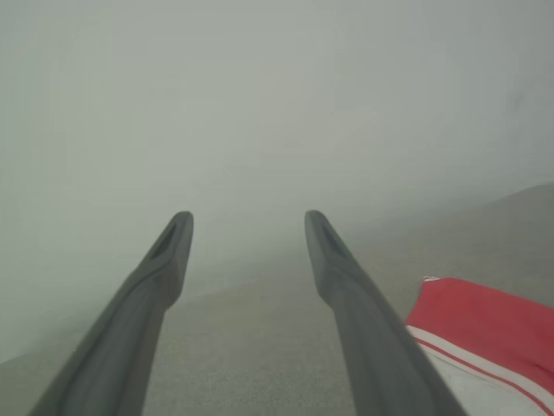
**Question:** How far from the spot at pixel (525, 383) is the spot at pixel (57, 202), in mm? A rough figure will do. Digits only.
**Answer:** 608

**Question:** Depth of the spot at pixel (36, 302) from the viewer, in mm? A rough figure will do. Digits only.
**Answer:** 503

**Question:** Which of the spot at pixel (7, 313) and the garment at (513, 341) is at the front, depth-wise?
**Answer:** garment at (513, 341)

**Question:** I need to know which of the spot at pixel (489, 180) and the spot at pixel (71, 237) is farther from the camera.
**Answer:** spot at pixel (489, 180)

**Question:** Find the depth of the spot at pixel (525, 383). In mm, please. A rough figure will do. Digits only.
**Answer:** 233

